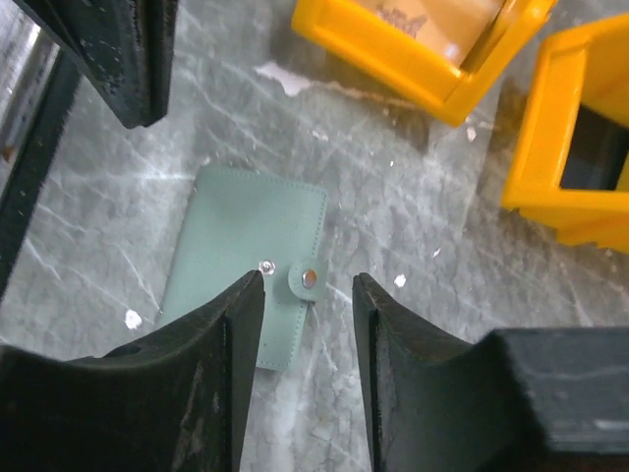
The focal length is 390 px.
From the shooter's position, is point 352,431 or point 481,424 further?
point 352,431

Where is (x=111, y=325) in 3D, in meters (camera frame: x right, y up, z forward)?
(-0.120, -0.053, 0.219)

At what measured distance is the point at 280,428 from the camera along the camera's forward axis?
219 millimetres

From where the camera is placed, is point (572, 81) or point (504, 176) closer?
point (572, 81)

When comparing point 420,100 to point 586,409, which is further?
point 420,100

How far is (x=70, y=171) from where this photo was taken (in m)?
0.231

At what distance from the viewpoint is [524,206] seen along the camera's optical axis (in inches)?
8.48

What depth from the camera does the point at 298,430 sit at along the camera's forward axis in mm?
219

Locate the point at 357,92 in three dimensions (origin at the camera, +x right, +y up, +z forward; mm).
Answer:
(24, 94, 258)

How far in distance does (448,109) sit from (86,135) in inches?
8.64

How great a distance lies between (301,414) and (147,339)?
16.4 cm

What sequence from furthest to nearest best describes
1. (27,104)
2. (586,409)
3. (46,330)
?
(27,104) → (46,330) → (586,409)

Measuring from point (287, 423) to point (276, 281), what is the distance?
3.25 inches

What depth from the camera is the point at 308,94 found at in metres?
0.255

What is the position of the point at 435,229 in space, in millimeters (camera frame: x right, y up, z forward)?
(73, 2, 248)

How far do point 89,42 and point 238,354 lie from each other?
116 millimetres

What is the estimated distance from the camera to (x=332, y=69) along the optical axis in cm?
26.0

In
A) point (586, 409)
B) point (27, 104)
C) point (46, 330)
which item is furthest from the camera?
point (27, 104)

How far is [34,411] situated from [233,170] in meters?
0.197

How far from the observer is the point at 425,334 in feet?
0.276

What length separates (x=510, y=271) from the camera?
0.813 ft

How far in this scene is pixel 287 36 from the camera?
26.0cm

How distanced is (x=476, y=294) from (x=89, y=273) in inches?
9.19
